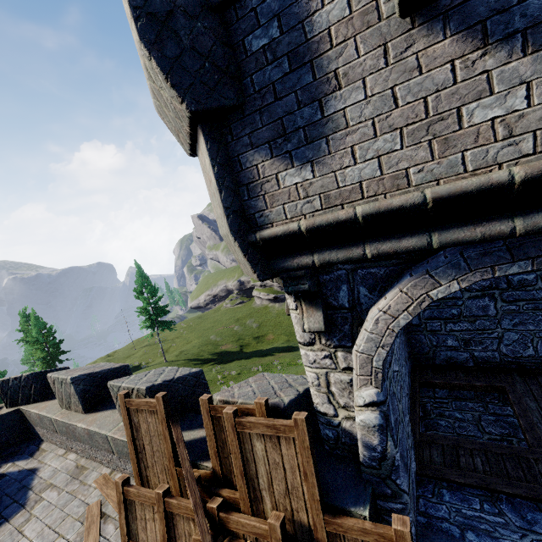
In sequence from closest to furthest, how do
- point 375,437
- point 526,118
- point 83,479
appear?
point 526,118 → point 375,437 → point 83,479

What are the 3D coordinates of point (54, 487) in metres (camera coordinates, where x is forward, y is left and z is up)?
(6.17, 4.92, -4.92)

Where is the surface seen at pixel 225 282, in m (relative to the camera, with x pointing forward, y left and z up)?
(70.38, 11.77, -2.97)

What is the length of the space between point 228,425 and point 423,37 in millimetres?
4420

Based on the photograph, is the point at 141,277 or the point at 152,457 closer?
the point at 152,457

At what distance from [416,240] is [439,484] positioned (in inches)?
168

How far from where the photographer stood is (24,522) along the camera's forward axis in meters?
5.45

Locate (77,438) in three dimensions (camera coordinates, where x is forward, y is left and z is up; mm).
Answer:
(6660, 4756, -4111)

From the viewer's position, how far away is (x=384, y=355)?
9.53ft

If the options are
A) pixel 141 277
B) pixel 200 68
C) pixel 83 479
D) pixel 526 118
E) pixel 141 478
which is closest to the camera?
pixel 526 118

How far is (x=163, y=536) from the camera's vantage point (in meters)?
4.04

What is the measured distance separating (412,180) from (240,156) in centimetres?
163

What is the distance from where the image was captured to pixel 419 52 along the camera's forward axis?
75.9 inches

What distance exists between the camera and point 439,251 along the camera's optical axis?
264 centimetres

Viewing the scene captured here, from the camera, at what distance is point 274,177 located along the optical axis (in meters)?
2.68

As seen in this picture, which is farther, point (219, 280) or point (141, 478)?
point (219, 280)

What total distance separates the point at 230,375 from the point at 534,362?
94.7 ft

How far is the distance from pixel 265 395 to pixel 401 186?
339cm

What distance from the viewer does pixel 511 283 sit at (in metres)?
5.65

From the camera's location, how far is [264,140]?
2.63 metres

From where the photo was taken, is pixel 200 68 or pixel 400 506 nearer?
pixel 200 68

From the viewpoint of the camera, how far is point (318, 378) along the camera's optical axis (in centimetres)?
372

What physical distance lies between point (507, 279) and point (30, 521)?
35.7ft
